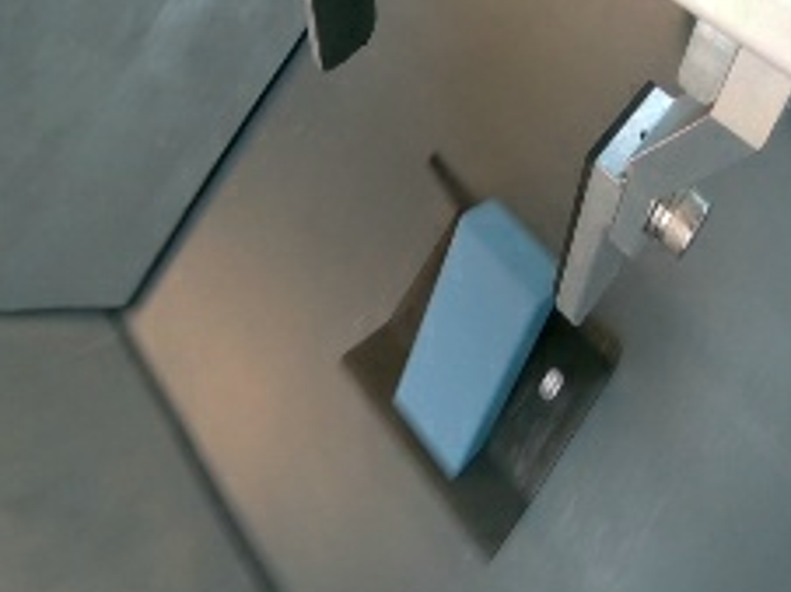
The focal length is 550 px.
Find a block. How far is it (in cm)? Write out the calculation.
Position in the image: (491, 299)
Edges: (426, 321), (524, 358)
Size in the image = √((524 − 426)² + (358 − 321)²) = 105 px
True size ≈ 5.4 cm
Distance = focal length × true size / size in the image = 550 × 5.4 / 105 = 28.3 cm
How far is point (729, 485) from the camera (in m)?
0.287
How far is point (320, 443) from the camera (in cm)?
36.0
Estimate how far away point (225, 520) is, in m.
0.371
